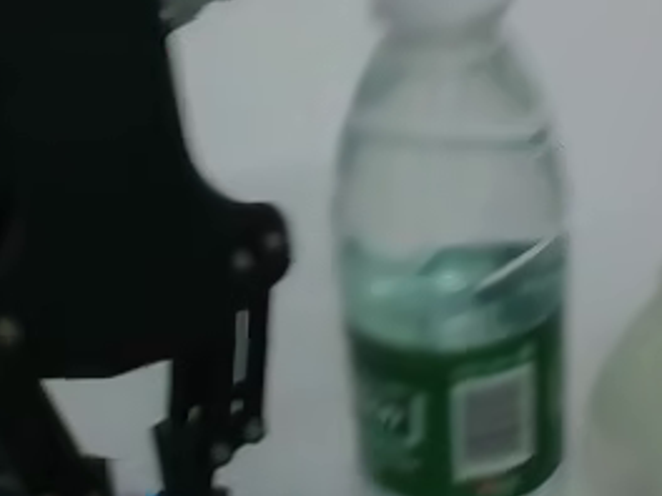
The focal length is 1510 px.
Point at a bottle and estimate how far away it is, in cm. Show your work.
Pixel: (447, 196)
Endpoints: (337, 240), (565, 240)
Span in the image = 565 - 337 = 228 px
True span ~ 5.6 cm
Distance from the camera = focal length * true span / span in the image = 1510 * 5.6 / 228 = 37.1 cm
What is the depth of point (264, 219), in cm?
33.9
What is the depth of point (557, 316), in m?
0.385
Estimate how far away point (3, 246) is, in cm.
30.5
